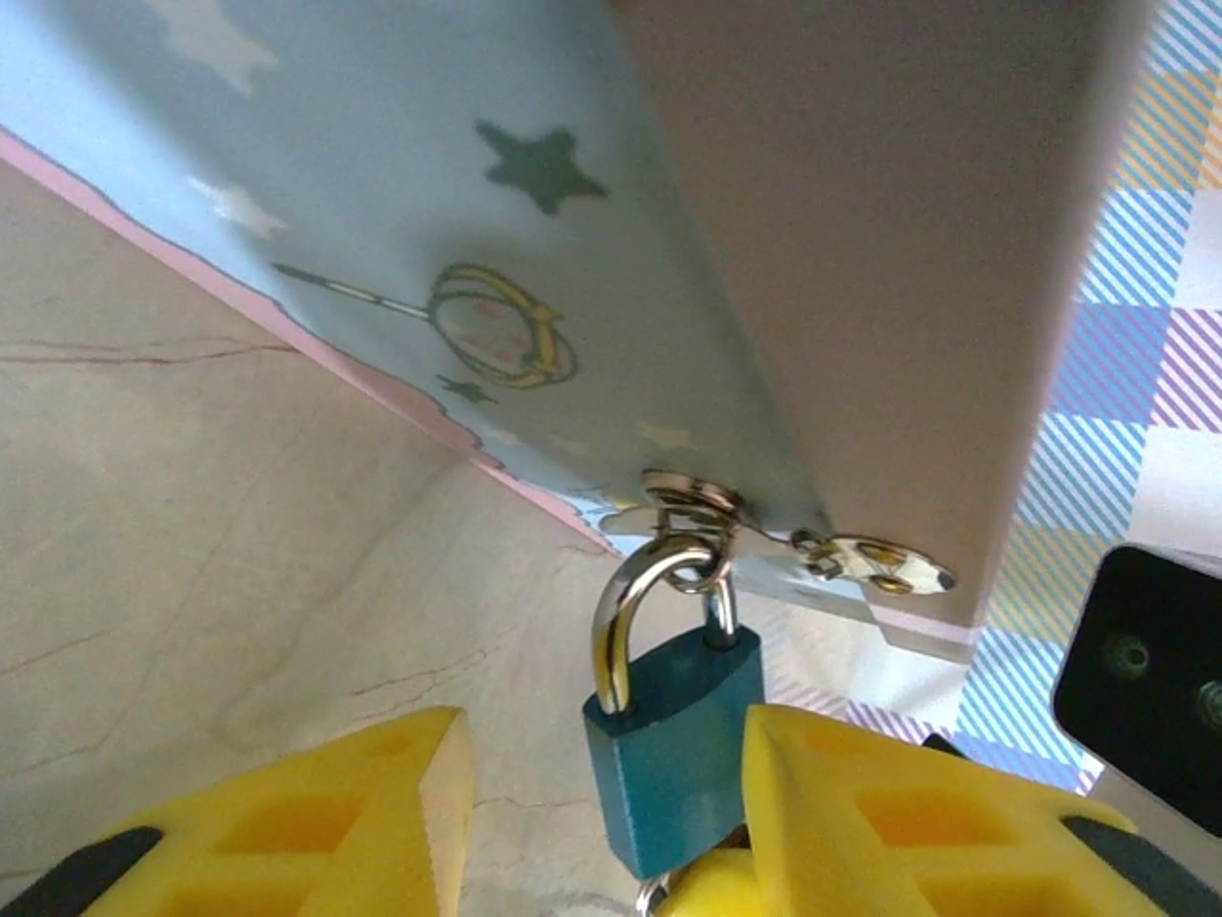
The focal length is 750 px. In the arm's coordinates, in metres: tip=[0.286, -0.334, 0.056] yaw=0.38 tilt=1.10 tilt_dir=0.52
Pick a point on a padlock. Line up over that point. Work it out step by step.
Padlock: at (673, 734)
Spot straight below the gripper: (606, 744)
Error right in the picture ≈ 0.003 m
Error up in the picture ≈ 0.002 m
Picture right, in the arm's axes = (cos(yaw), sin(yaw)) = (cos(0.38), sin(0.38)) = (0.929, 0.371)
Picture up, in the arm's axes = (-sin(yaw), cos(yaw)) = (-0.371, 0.929)
Move = error right × picture right + error up × picture up = 0.003 × (0.929, 0.371) + 0.002 × (-0.371, 0.929) = (0.002, 0.003) m
Goal = tip + move = (0.286, -0.334) + (0.002, 0.003) = (0.288, -0.331) m
Length of the move = √(0.002² + 0.003²) = 0.004 m
Already lined up (within 0.02 m)? 0.004 < 0.02, so yes
